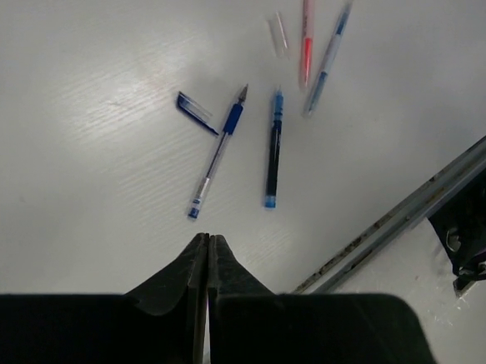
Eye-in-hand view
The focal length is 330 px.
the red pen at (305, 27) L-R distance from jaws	right by 3.7 inches
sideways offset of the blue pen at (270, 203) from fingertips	right by 2.1 inches
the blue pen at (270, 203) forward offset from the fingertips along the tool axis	4.5 inches
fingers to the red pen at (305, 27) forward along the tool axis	10.9 inches
